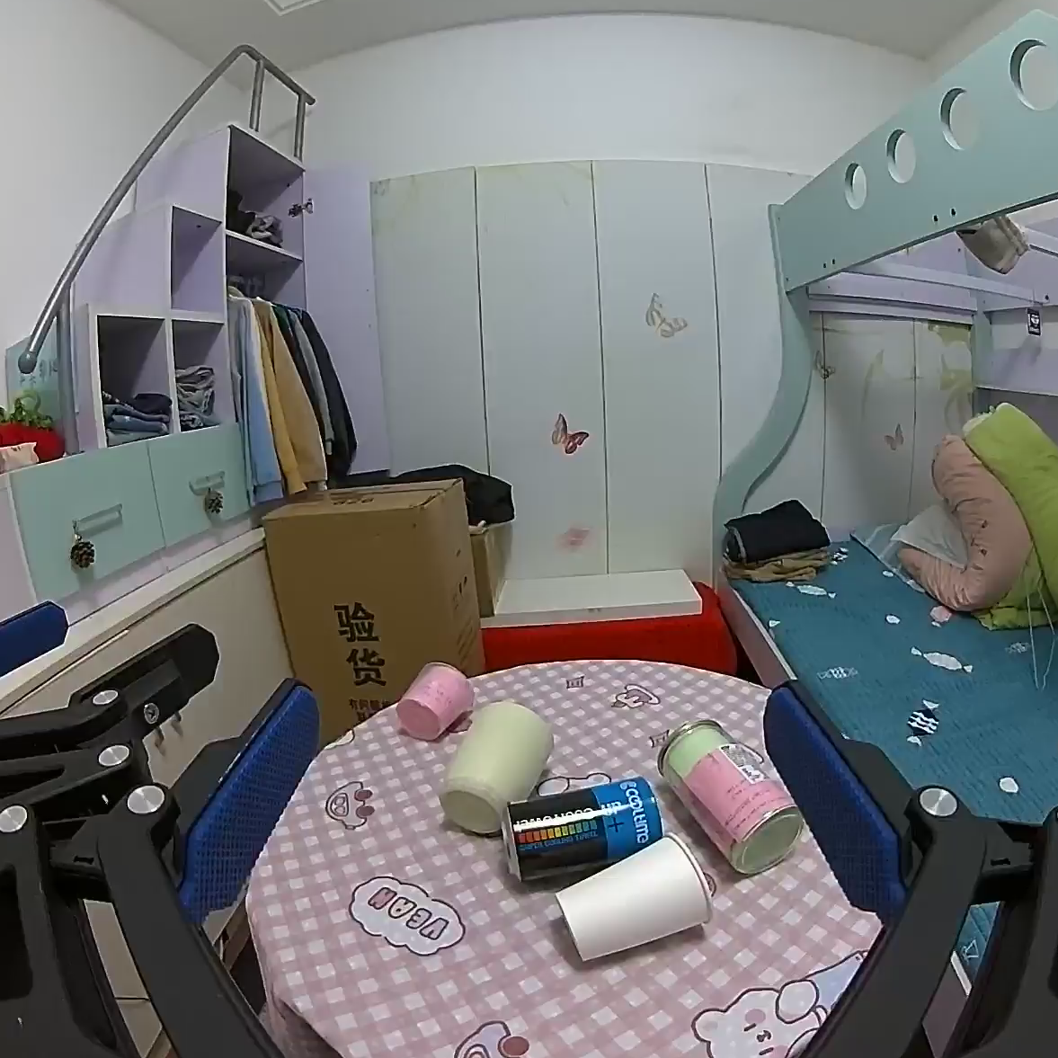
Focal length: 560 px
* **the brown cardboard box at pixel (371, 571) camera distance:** 48 inches
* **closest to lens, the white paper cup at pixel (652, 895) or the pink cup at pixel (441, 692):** The white paper cup
